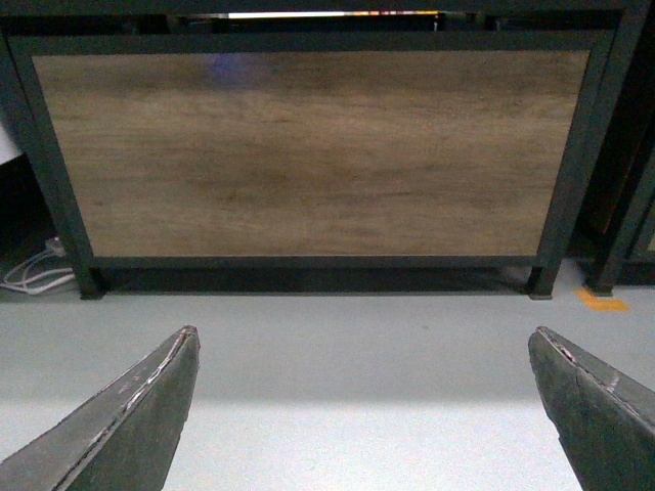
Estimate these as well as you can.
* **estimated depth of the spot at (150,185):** 831 mm
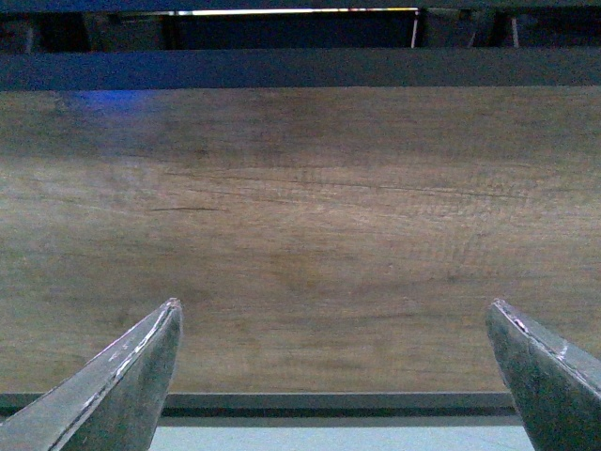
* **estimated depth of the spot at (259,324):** 455 mm
